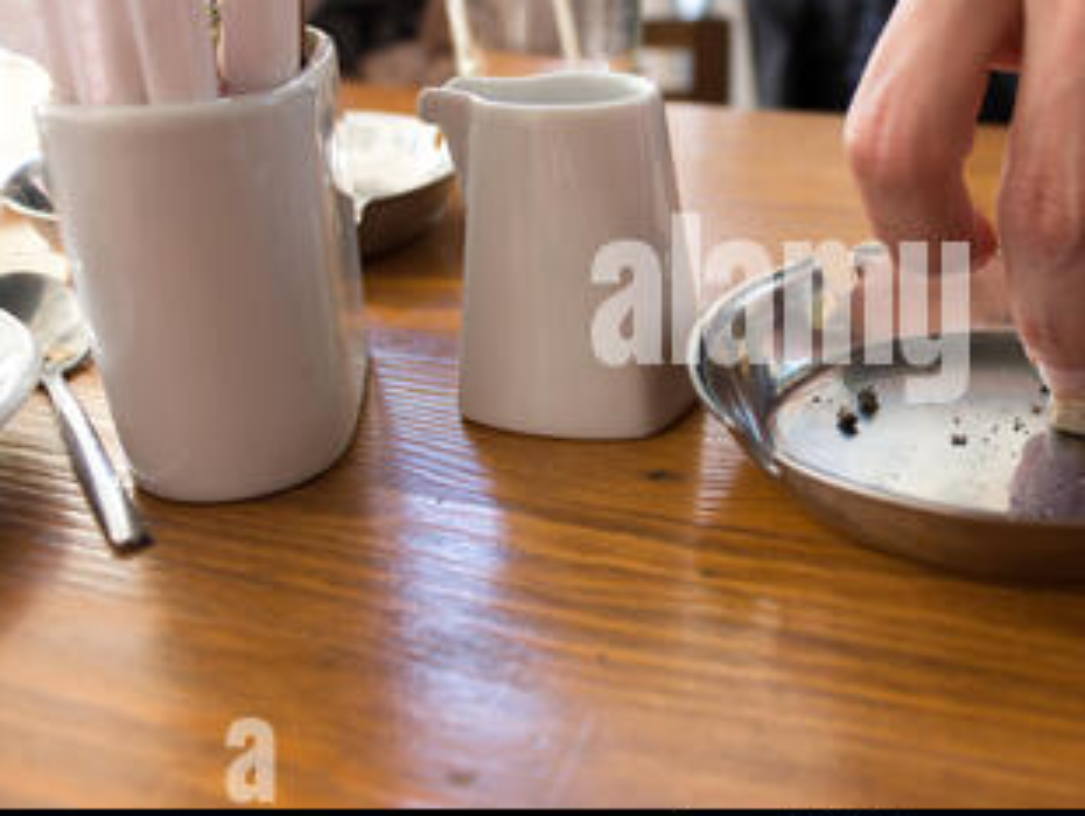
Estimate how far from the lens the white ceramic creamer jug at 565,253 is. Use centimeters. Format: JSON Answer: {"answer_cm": 33.9}
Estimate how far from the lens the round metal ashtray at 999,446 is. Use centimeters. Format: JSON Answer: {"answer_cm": 34.0}
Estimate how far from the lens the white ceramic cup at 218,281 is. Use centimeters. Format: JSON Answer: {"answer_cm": 31.0}
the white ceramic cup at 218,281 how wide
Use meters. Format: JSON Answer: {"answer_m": 0.050}
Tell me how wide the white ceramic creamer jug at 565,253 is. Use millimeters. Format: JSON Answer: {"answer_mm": 41}
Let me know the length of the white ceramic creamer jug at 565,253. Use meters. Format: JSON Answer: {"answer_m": 0.071}
